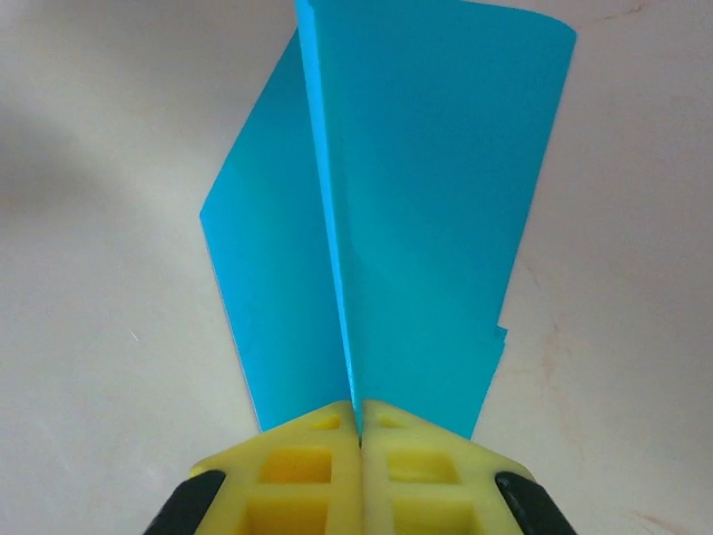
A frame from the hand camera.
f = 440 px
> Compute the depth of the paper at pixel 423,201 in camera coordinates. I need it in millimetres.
130mm
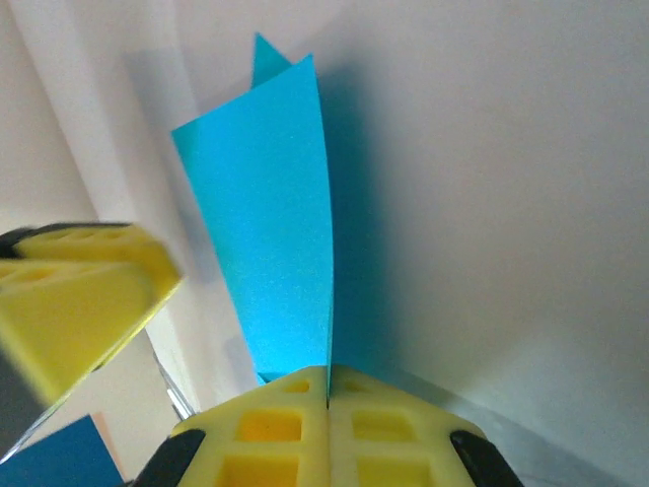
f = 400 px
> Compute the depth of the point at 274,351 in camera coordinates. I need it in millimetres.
140mm
